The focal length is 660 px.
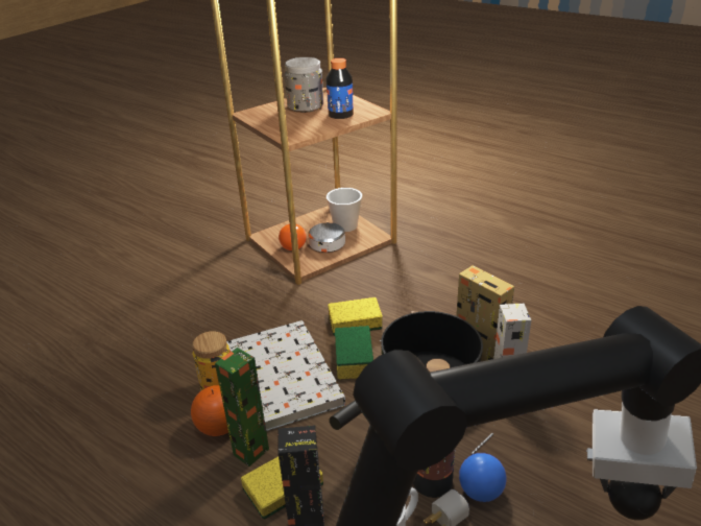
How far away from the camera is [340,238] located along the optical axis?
4.921ft

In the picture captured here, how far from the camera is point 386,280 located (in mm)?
1429

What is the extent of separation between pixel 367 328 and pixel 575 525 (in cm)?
48.6

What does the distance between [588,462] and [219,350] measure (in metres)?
0.607

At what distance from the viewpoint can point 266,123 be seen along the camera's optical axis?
1.358 metres

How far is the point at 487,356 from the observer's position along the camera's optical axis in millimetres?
1166

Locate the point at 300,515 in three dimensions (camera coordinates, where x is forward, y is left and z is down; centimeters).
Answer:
(87.7, 6.6, 33.6)

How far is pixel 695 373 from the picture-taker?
57.0cm

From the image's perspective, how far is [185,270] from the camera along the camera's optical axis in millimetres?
1489

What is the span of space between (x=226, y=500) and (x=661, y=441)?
612 mm

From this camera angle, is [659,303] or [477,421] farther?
[659,303]

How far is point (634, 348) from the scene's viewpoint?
56.1 cm

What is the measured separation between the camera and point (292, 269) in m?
1.455

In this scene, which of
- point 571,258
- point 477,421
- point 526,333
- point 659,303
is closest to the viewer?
point 477,421

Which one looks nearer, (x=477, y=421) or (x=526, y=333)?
(x=477, y=421)

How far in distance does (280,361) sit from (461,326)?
1.089ft

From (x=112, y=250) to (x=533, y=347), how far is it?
39.08 inches

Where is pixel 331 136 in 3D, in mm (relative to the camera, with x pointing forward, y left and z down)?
(1309, 39, -253)

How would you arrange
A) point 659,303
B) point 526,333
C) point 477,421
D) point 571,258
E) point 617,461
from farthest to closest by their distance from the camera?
point 571,258
point 659,303
point 526,333
point 617,461
point 477,421

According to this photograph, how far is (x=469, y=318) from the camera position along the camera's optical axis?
116.1cm

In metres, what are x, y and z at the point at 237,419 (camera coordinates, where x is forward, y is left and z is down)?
(0.972, 0.168, 0.231)

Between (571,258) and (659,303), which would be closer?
(659,303)

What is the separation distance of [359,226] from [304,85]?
1.263 ft
